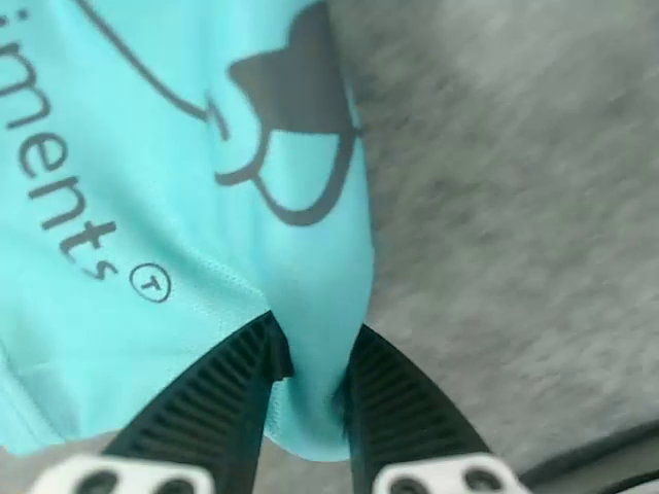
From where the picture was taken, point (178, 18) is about 0.135 meters away.
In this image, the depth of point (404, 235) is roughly 0.171 meters.
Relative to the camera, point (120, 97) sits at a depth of 0.142 meters.
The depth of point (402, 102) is 0.154 meters.
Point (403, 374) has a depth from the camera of 0.106 meters.
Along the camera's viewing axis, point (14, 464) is 0.197 meters out.
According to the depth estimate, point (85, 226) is 0.154 meters from the camera.
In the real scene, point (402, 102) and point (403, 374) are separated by 0.091 meters, point to point.
